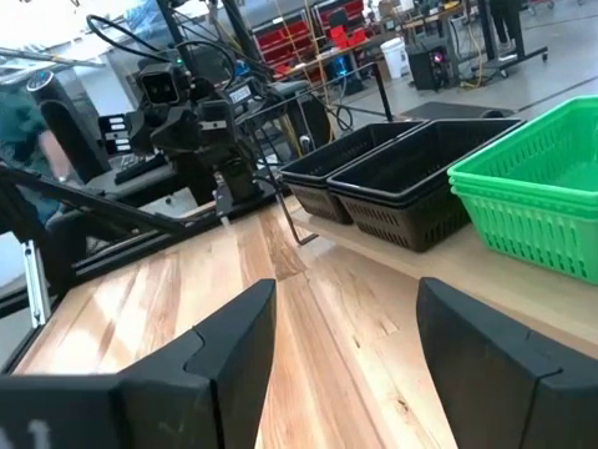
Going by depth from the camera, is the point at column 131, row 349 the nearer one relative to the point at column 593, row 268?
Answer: no
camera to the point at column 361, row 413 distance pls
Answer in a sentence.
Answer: It's roughly 10.9 inches from the lens.
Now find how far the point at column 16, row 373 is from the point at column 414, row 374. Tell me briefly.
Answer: Roughly 19.6 inches.
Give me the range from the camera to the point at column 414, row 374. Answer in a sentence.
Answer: The camera is 11.3 inches from the point at column 414, row 374.
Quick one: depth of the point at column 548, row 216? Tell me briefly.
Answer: About 9.4 inches from the camera.
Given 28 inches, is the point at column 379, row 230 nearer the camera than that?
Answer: yes
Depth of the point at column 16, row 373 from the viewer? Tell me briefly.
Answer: Estimated at 20.1 inches.
